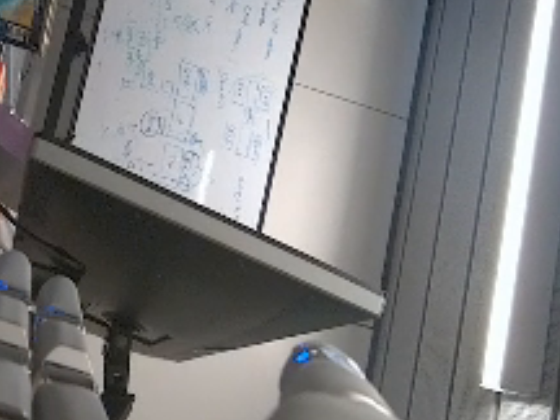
<question>camera to point (102, 71) distance pls</question>
<answer>Approximately 7 ft.</answer>
<question>What's the z-distance of point (385, 278) from the camera?</question>
<answer>Estimated at 9 ft.</answer>
<question>Camera-to-point (143, 19) range?</question>
<answer>Somewhere near 7 ft.</answer>
<question>Point (317, 6) or point (211, 35): which one is nearer the camera?</question>
<answer>The nearer one is point (211, 35).</answer>
